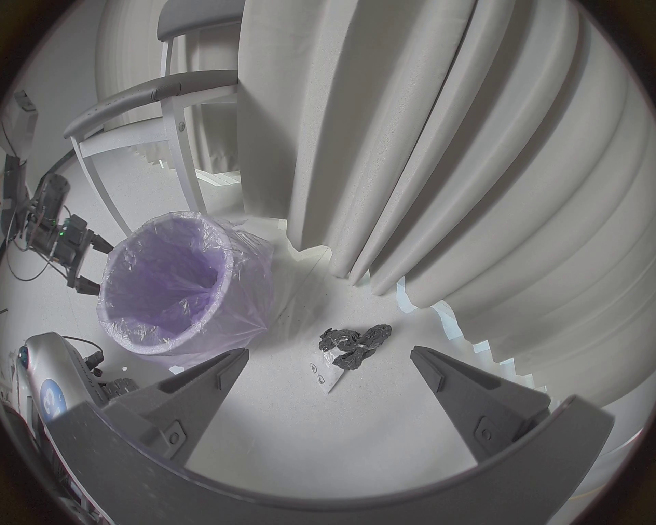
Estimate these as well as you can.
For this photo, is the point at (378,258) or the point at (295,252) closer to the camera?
the point at (378,258)
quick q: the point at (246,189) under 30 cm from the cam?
no
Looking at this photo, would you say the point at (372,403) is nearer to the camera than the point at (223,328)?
no
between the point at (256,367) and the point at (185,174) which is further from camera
the point at (256,367)
